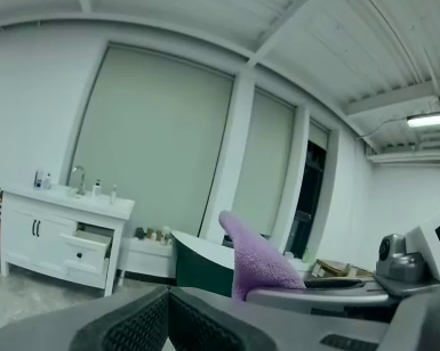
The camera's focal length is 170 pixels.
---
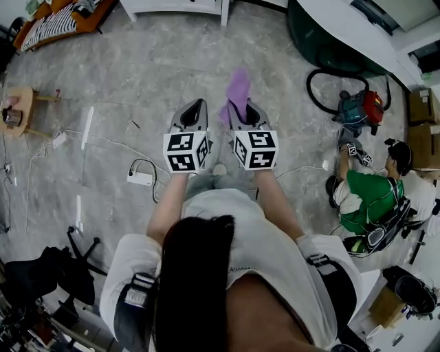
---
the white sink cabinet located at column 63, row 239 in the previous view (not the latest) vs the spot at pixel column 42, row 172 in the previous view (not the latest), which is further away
The spot at pixel column 42, row 172 in the previous view (not the latest).
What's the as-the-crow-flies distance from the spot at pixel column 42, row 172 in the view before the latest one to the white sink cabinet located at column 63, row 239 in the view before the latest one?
0.77 metres.
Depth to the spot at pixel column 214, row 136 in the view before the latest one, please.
1.97 metres.
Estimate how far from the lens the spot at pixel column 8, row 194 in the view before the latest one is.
0.60 metres.
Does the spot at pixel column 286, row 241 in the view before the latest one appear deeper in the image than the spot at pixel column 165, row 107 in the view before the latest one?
Yes.
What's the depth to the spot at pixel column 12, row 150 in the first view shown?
0.89 metres.
